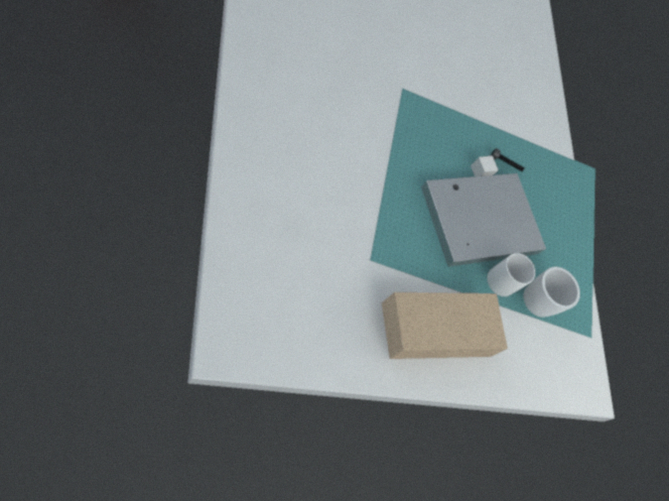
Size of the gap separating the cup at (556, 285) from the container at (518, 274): 0.012 m
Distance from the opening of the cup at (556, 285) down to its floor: 0.052 m
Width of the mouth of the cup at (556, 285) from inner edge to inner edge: 0.060 m
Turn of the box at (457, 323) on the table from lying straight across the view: 7°
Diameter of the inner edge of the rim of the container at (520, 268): 0.049 m
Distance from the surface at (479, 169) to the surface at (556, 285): 0.229 m
